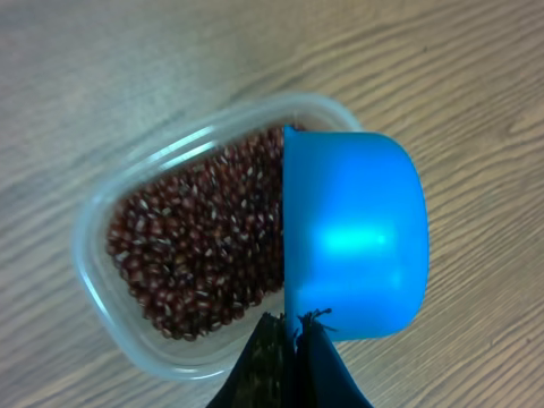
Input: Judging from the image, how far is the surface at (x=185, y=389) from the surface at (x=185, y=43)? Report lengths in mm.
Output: 231 mm
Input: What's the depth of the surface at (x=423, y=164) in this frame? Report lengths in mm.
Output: 288 mm
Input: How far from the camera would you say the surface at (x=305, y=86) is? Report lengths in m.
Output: 0.263 m
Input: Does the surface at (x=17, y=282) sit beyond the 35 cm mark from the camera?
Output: no
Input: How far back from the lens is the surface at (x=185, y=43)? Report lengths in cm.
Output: 24.4 cm
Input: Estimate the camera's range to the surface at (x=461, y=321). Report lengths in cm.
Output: 30.4 cm
